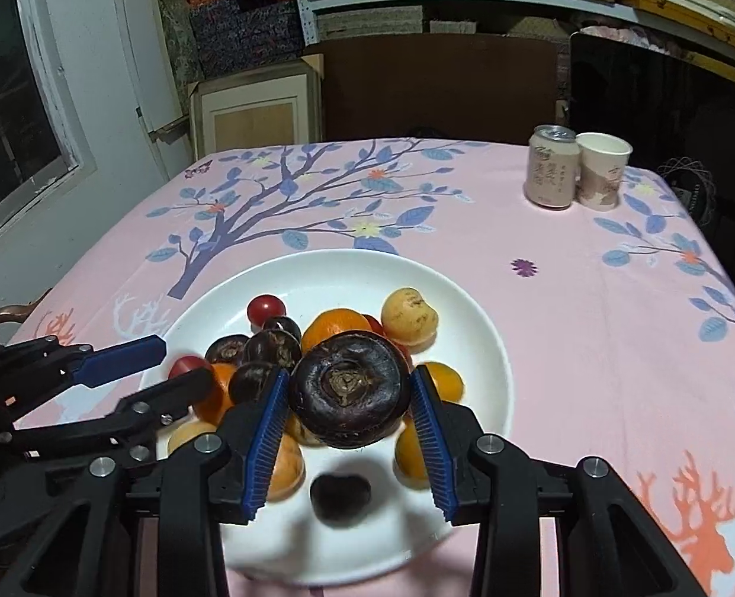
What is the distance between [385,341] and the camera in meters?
0.13

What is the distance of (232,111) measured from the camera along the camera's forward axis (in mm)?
1280

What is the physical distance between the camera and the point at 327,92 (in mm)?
1188

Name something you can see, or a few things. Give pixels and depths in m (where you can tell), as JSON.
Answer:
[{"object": "plate", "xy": [479, 352], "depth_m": 0.239}, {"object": "dark water chestnut", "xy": [350, 389]}]

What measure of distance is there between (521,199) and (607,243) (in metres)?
0.13

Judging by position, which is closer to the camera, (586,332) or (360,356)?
(360,356)

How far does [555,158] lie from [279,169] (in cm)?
41.1

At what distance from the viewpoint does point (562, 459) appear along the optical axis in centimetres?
19.6

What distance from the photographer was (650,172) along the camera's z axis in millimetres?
438

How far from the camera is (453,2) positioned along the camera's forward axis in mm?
914

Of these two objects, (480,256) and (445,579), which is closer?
(445,579)

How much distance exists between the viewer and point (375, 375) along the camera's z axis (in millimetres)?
122

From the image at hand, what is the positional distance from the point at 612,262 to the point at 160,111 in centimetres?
167.4

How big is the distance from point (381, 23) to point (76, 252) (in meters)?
1.42

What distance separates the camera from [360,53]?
107.3 centimetres

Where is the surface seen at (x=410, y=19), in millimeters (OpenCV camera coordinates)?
(162, -958, 983)

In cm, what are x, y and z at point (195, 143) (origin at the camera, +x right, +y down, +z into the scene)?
(-76.6, -69.1, 139.9)

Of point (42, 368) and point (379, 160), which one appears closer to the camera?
point (42, 368)
